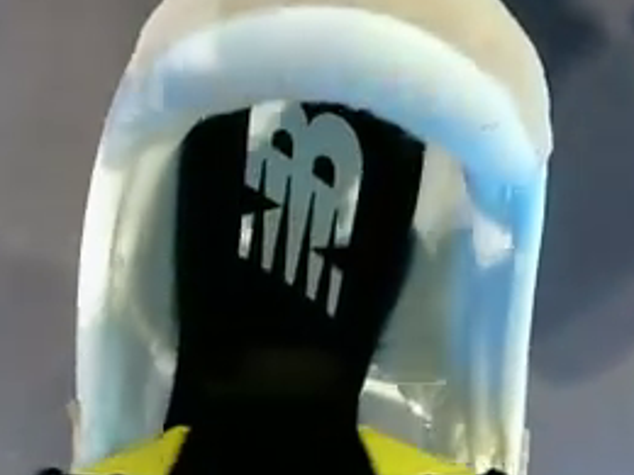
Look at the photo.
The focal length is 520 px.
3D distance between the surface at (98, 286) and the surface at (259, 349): 5cm
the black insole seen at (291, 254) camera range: 13cm
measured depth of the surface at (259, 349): 13cm
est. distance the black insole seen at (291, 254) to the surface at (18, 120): 11cm
